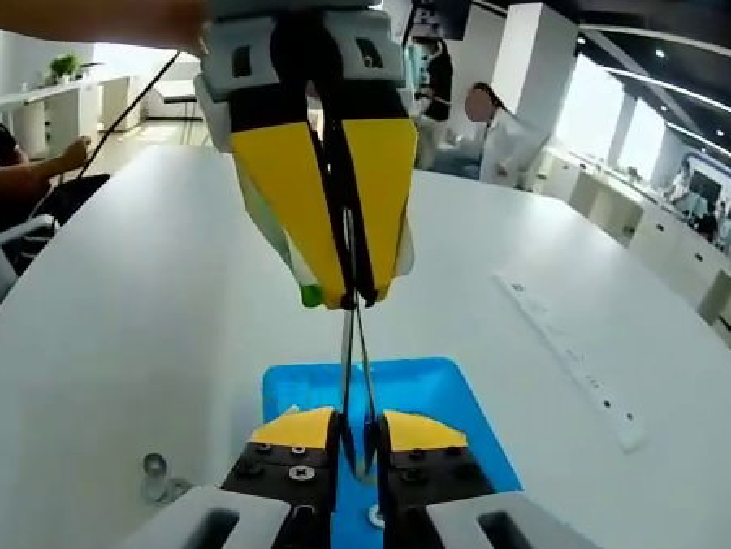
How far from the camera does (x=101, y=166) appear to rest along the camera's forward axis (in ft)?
6.711

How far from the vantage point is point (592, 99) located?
11.928 ft

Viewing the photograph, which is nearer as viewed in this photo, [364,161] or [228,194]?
[364,161]

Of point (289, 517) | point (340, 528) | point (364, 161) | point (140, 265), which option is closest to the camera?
point (289, 517)

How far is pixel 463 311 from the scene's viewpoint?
1.168 ft

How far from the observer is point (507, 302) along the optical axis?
388 mm

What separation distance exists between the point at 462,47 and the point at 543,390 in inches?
169.50

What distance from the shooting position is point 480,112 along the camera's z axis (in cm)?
188.8

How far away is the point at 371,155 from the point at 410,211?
487mm

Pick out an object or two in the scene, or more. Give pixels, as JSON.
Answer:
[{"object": "tweezers", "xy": [351, 353]}]

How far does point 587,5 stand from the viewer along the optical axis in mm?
2176

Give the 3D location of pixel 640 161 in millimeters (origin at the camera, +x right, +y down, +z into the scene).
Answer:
(4326, -1681, 3855)

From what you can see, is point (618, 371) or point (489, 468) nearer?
point (489, 468)

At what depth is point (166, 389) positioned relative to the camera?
0.657ft

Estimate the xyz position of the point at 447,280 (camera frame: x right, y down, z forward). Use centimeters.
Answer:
(9.8, 0.7, 40.4)

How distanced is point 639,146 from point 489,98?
4197 mm

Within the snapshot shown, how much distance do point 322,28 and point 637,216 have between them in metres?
2.984

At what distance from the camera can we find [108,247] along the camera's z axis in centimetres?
30.4
